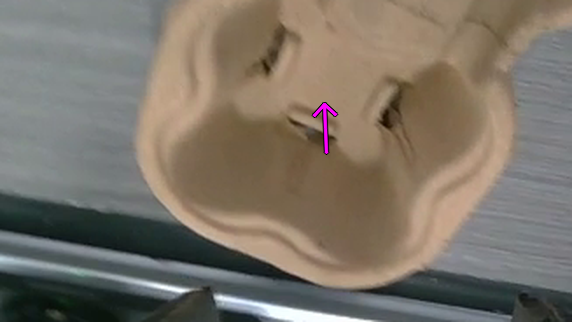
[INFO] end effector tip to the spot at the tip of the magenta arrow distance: 11.4 cm
